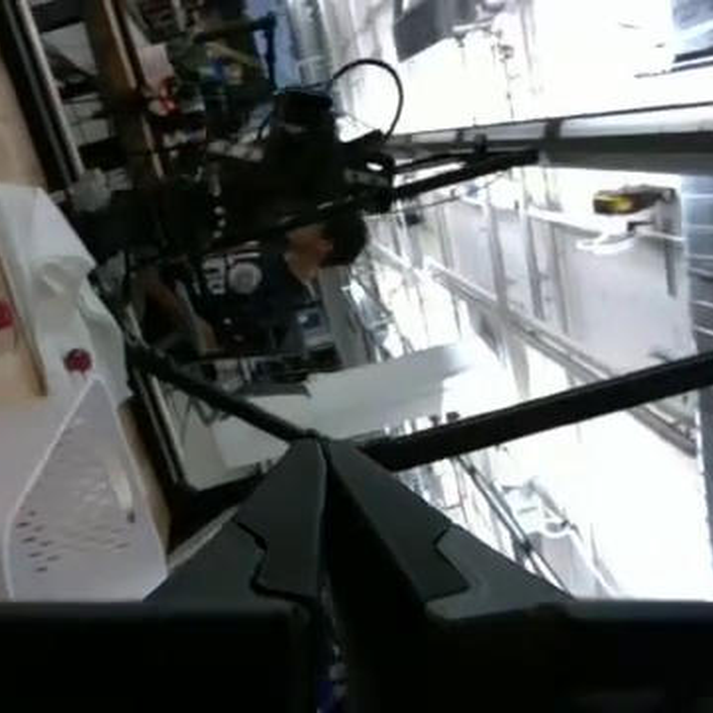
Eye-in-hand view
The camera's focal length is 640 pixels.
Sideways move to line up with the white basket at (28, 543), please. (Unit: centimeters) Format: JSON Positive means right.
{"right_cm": -16.4}
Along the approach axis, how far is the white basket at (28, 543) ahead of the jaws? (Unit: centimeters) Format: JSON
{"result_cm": 24.0}
